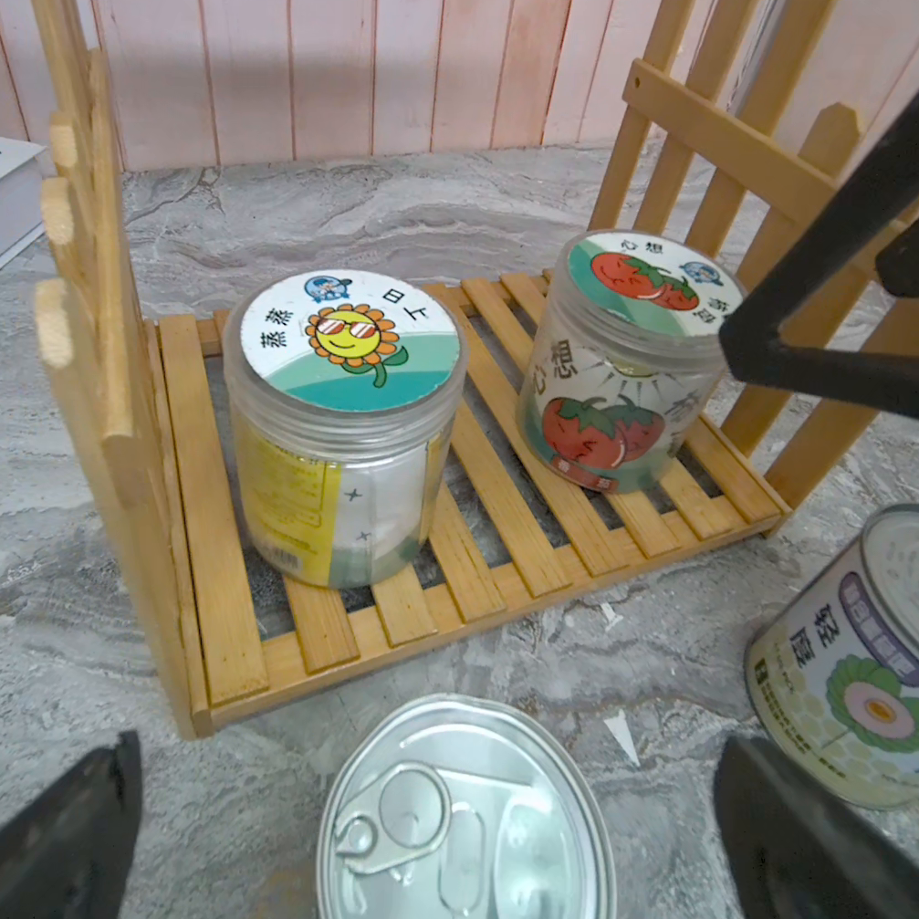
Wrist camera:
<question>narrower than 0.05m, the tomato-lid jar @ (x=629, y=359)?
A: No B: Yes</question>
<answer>A: No</answer>
